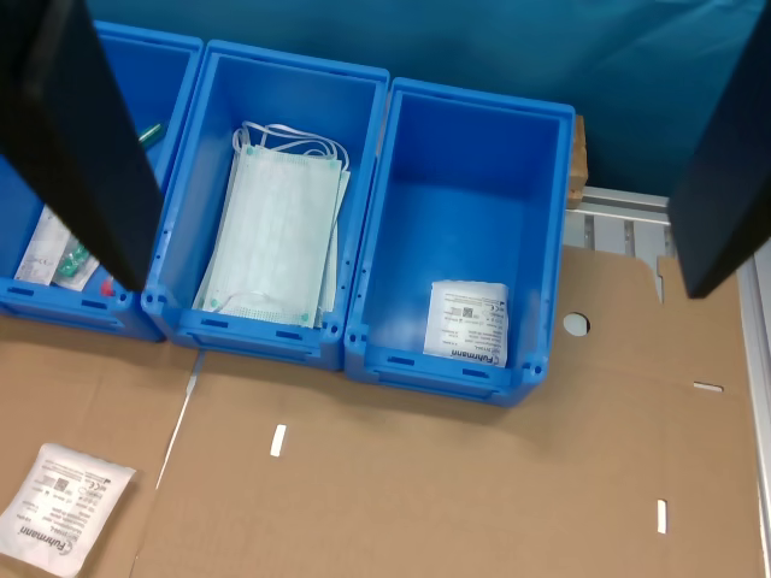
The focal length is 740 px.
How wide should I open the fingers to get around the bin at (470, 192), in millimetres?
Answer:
148 mm or so.
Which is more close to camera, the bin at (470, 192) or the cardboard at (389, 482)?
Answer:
The cardboard is closer to the camera.
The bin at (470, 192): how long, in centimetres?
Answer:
24.8 cm or so.
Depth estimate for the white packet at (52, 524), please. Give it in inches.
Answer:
Somewhere near 21.1 in.
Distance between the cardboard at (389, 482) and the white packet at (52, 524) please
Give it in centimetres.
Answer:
The distance is about 24.8 cm.
